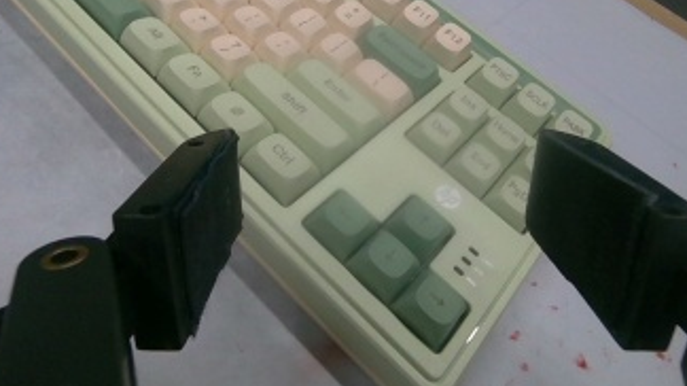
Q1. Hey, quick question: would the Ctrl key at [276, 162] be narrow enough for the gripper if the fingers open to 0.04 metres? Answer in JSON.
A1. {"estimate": true}

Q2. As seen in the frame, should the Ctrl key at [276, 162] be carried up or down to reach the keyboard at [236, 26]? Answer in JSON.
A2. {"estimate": "up"}

